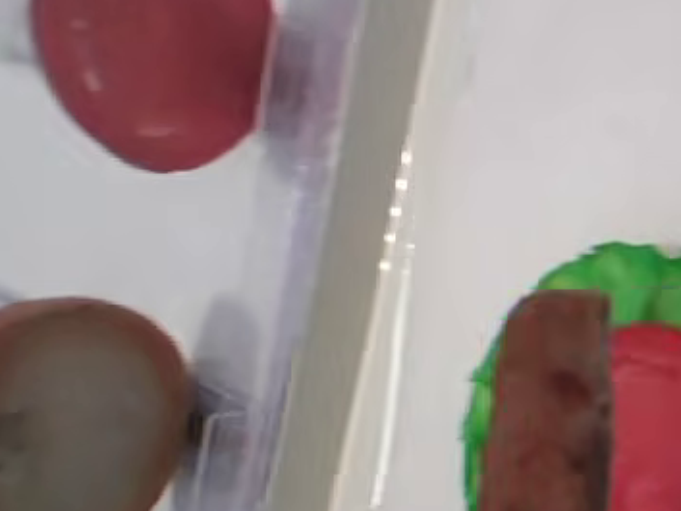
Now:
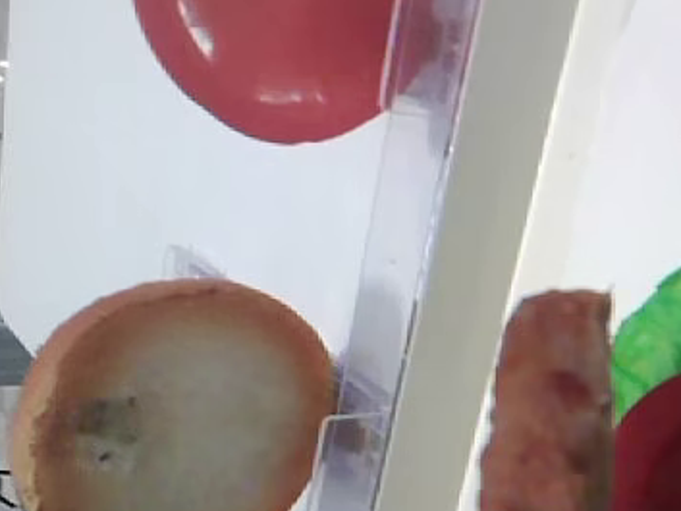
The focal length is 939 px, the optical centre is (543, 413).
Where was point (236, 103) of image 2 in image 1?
[119, 135]
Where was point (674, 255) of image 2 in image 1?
[525, 260]
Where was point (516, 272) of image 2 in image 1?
[379, 279]
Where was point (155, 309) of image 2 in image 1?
[38, 326]
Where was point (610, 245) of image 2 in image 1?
[468, 254]
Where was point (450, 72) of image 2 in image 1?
[301, 113]
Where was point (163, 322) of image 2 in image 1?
[46, 338]
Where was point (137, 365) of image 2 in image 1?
[24, 379]
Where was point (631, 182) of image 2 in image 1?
[484, 204]
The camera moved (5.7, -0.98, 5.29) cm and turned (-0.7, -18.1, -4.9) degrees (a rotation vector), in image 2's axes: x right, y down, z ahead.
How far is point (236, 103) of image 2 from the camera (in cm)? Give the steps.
In image 1: (119, 135)
Lens distortion: small
With the camera's turn undone = (119, 135) rotated by (0.7, 18.1, 4.9) degrees = (463, 125)
Parallax in x = 463 − 236 = 227 px
Pixels from centre = 463 − 543 = -80 px
Depth = (focal length × move right − pixels from centre × move ahead) ÷ parallax = (939 × 5.7 − (-80) × 5.29) ÷ 227 = (5352.3 − (-423.2)) ÷ 227 = 5775.5 ÷ 227 = 25.4 cm
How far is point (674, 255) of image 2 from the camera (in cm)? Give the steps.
In image 1: (525, 260)
Lens distortion: small
With the camera's turn undone = (525, 260) rotated by (0.7, 18.1, 4.9) degrees = (845, 253)
Parallax in x = 845 − 674 = 171 px
Pixels from centre = 845 − 543 = 302 px
Depth = (focal length × move right − pixels from centre × move ahead) ÷ parallax = (939 × 5.7 − 302 × 5.29) ÷ 171 = (5352.3 − 1597.58) ÷ 171 = 3754.72 ÷ 171 = 22.0 cm
